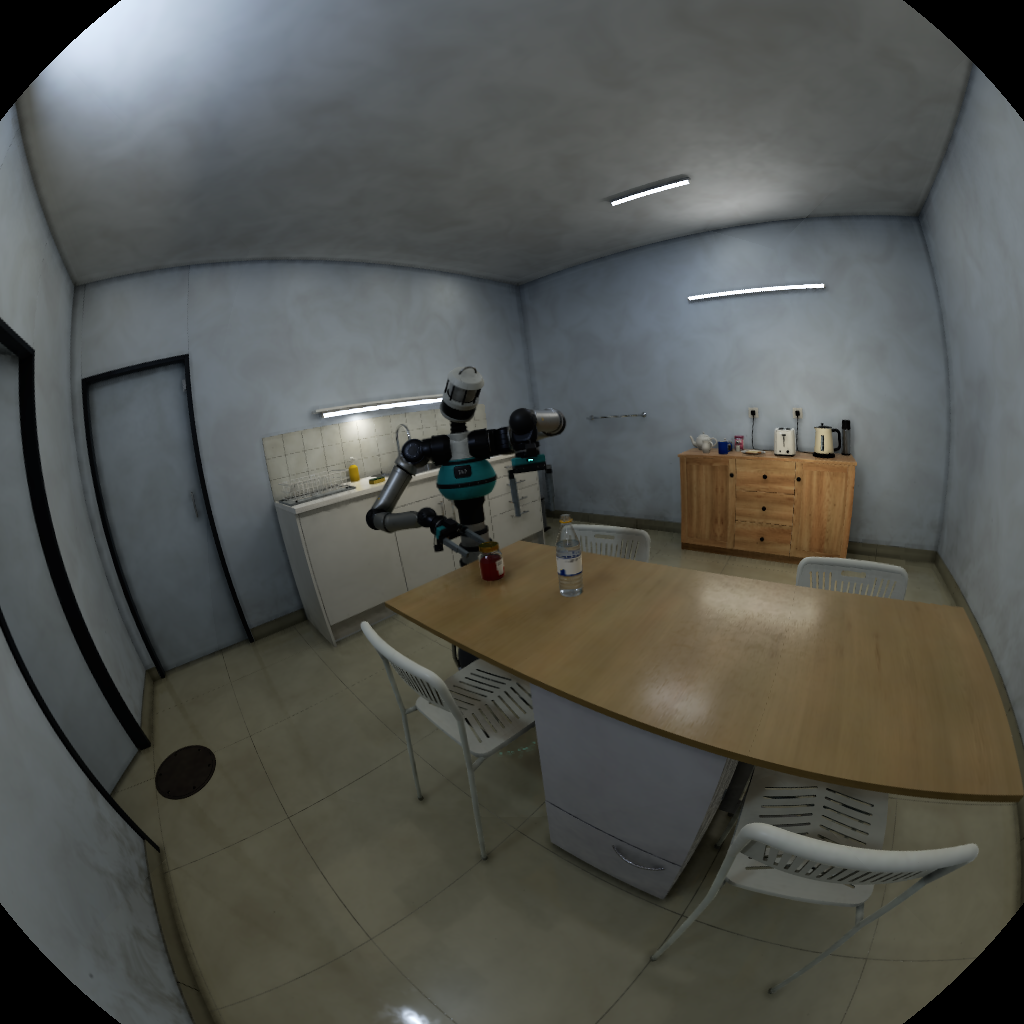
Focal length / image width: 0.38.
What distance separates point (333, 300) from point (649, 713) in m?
3.15

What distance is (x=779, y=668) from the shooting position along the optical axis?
554 millimetres

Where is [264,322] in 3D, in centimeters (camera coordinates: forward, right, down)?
(210.5, -173.0, -132.4)

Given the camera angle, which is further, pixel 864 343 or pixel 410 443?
pixel 864 343

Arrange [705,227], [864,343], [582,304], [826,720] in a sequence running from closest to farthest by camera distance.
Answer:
[826,720]
[864,343]
[705,227]
[582,304]

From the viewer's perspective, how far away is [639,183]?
175.4 cm

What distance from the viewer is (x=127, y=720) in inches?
41.15

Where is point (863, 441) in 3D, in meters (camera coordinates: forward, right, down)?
(2.052, 2.658, -0.533)

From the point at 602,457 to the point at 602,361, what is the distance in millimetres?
955

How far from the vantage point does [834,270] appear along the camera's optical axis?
1.79 meters

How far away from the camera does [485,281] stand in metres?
3.51

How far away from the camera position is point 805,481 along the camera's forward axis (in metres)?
2.17

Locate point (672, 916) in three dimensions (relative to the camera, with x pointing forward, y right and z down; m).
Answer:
(0.559, 0.426, 1.074)

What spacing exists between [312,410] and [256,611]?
149.7 cm

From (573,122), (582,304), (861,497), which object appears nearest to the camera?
(573,122)

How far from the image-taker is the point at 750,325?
2.44 metres

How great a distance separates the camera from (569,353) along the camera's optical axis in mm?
3699

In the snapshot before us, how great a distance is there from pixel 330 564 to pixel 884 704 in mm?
2452

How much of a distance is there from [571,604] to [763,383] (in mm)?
2735

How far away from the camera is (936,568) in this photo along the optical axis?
5.438ft

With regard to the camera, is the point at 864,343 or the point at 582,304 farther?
the point at 582,304

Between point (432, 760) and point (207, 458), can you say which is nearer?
point (432, 760)

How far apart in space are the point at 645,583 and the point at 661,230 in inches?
119.74
